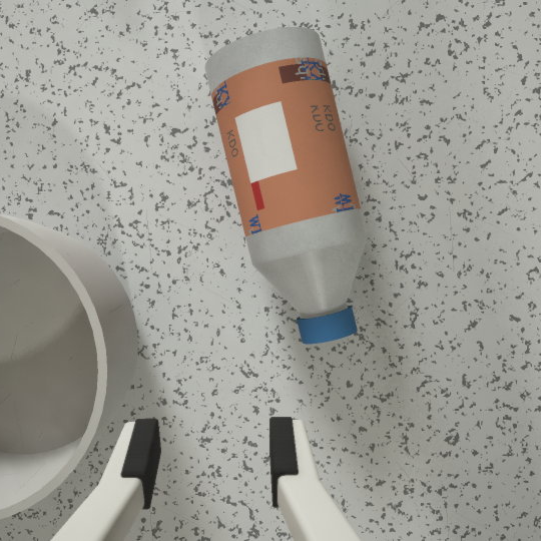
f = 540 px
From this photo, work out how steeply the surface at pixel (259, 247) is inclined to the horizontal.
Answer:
52°.
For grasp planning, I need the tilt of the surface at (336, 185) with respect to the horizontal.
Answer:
38°.
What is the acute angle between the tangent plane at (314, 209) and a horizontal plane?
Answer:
11°.
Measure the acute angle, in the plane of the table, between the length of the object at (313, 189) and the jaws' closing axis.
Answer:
77°.
